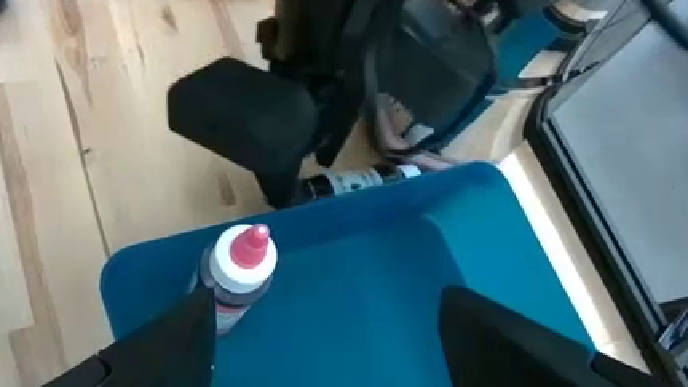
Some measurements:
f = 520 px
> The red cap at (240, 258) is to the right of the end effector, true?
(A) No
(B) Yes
A
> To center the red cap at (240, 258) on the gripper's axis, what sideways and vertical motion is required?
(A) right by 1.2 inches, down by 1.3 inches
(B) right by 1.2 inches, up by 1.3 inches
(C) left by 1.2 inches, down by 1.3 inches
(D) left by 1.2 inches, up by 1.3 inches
C
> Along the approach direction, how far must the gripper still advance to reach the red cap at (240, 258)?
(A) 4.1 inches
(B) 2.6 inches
A
